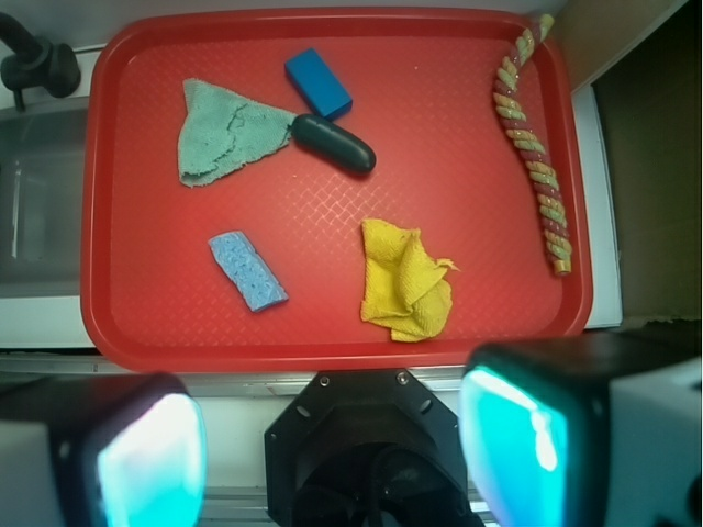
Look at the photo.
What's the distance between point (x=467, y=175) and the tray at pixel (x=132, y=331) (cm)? 31.0
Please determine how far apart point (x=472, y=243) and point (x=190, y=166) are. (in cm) 24.2
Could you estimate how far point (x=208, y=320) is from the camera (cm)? 29.3
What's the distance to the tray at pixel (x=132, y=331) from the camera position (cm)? 29.2
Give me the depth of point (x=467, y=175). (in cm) 30.8
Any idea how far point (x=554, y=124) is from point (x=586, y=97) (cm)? 5.2
